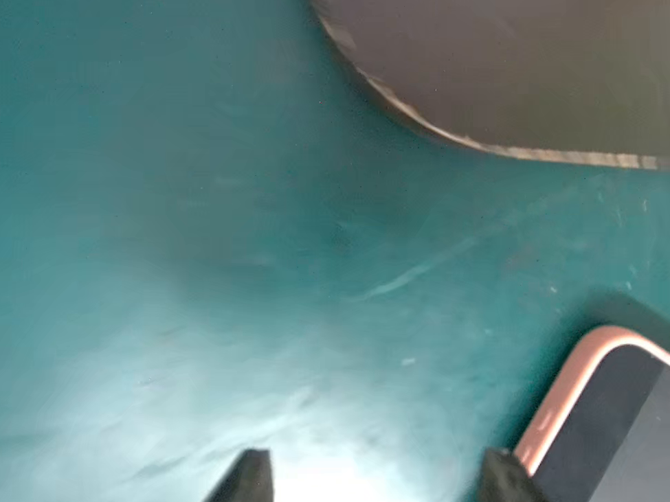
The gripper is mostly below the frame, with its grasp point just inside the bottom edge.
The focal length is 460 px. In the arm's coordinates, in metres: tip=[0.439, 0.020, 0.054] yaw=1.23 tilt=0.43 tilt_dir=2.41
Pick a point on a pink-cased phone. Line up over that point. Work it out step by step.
Pink-cased phone: at (647, 462)
Going straight down, the gripper lands at: (356, 395)
Offset right in the picture ~ 0.091 m
Offset up in the picture ~ -0.025 m
Picture right, in the arm's axes = (cos(yaw), sin(yaw)) = (cos(1.23), sin(1.23)) = (0.334, 0.942)
Picture up, in the arm's axes = (-sin(yaw), cos(yaw)) = (-0.942, 0.334)
Move = offset right * picture right + offset up * picture up = 0.091 * (0.334, 0.942) + (-0.025) * (-0.942, 0.334) = (0.054, 0.077) m
Target = tip + move = (0.439, 0.020) + (0.054, 0.077) = (0.493, 0.097) m
Distance to move = sqrt(0.054**2 + 0.077**2) = 0.094 m
Lined up to begin with (within 0.02 m)? 0.094 >= 0.02, so no
